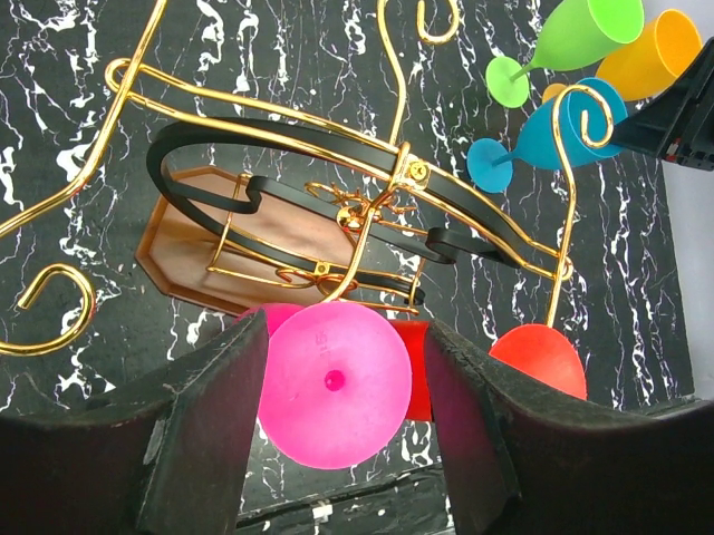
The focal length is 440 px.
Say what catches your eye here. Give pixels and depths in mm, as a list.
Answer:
- pink foot disc [335,385]: 203 mm

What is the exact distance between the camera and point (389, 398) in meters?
0.21

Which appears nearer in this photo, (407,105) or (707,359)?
(407,105)

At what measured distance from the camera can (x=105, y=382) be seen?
39.9 cm

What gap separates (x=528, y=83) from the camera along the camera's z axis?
2.031 feet

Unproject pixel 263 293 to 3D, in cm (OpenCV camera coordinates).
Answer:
(-8.7, 2.4, 44.8)

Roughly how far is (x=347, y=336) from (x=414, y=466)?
0.37 meters

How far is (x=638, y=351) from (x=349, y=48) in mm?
601

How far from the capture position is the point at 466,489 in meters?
0.09

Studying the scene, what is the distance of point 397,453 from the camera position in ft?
1.63

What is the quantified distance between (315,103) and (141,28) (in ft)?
0.63

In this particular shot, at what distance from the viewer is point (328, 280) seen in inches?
17.77

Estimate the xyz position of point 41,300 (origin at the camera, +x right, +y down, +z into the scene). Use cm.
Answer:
(-27.5, 2.7, 38.6)

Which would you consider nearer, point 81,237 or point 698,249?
point 81,237

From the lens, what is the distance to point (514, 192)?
595 mm

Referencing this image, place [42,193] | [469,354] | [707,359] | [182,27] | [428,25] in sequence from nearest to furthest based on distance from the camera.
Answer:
[469,354] → [42,193] → [182,27] → [428,25] → [707,359]

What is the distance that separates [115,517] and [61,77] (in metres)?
0.47

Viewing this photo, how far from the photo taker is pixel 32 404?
1.239 ft
